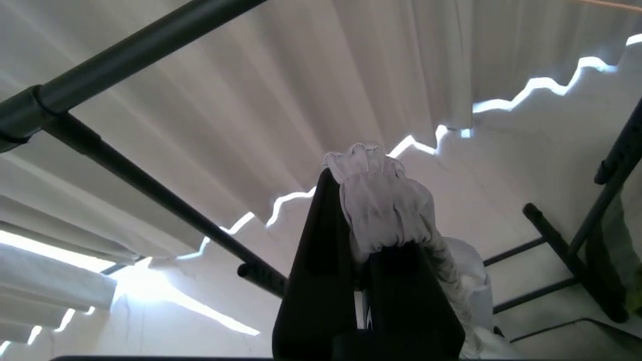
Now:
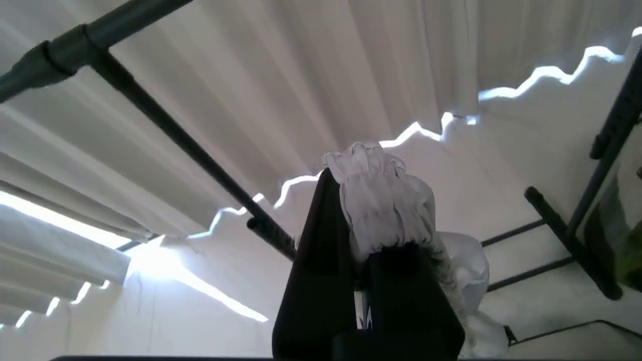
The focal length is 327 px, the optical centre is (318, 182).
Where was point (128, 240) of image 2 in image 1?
[113, 263]
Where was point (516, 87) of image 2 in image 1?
[510, 99]
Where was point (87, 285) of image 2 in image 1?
[71, 312]
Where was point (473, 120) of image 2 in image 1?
[468, 133]
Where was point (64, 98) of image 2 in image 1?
hidden
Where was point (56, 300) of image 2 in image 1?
[38, 328]
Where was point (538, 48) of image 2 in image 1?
[532, 59]
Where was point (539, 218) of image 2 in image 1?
[538, 236]
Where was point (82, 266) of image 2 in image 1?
[66, 294]
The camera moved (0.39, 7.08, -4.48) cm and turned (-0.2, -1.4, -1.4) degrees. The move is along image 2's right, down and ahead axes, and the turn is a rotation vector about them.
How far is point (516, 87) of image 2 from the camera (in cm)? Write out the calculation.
Same point in image 1: (510, 99)
Lens distortion: small
With the camera's turn undone = (510, 99) rotated by (0.2, 1.4, 1.4) degrees = (523, 101)
Shift in y = 101 - 87 = 14 px
Pixels from centre = 101 - 182 = -81 px
Depth = (focal length * move down - pixels from centre * move ahead) / shift = (327 * 7.08 - (-81) * (-4.48)) / 14 = (2315.16 - 362.88) / 14 = 1952.28 / 14 = 139.4 cm
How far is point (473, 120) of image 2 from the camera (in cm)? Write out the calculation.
Same point in image 1: (468, 133)
Lens distortion: small
With the camera's turn undone = (468, 133) rotated by (0.2, 1.4, 1.4) degrees = (479, 135)
Shift in y = 135 - 120 = 15 px
Pixels from centre = 135 - 182 = -47 px
Depth = (focal length * move down - pixels from centre * move ahead) / shift = (327 * 7.08 - (-47) * (-4.48)) / 15 = (2315.16 - 210.56) / 15 = 2104.6 / 15 = 140.3 cm
